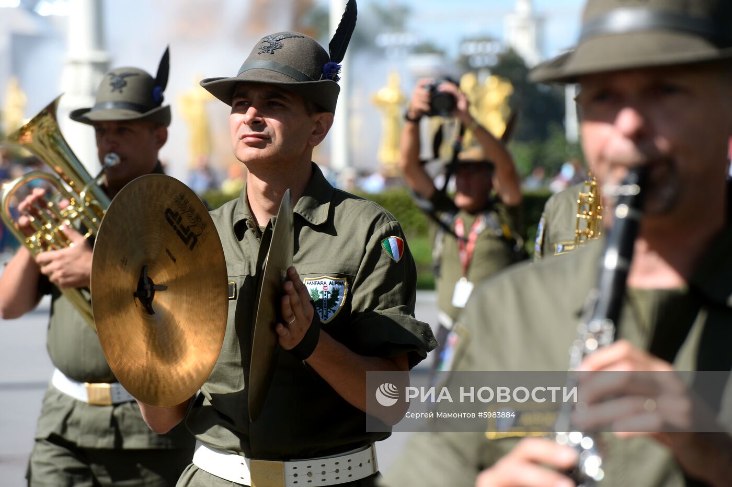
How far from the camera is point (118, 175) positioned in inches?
163

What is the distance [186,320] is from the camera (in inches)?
109

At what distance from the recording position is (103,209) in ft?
13.1

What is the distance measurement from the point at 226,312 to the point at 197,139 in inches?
1701

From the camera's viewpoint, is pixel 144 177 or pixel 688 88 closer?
pixel 688 88

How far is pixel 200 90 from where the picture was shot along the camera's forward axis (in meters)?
43.5

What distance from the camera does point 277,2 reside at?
161 ft

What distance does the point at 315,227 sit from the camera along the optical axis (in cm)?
295

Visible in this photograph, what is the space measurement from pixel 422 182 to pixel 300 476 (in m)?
3.67

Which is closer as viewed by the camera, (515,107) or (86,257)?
(86,257)

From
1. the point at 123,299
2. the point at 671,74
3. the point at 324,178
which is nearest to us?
the point at 671,74

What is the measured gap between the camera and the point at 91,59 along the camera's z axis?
41.7ft

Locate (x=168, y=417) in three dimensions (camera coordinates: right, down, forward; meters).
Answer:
(-0.59, 0.52, 2.98)

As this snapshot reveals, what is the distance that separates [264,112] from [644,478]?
1.76 metres

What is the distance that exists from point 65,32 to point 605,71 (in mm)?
62550

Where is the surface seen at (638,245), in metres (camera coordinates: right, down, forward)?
(0.42, 0.00, 1.52)

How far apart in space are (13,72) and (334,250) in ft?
193

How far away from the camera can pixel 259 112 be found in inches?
114

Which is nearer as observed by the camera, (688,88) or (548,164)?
(688,88)

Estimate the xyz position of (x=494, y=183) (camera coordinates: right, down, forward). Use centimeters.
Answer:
(85, -39, 654)

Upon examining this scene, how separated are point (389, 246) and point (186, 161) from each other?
150 feet

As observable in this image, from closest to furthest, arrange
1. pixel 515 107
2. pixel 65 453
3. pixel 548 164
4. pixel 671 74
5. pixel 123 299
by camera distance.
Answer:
pixel 671 74
pixel 123 299
pixel 65 453
pixel 515 107
pixel 548 164

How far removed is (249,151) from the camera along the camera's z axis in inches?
113
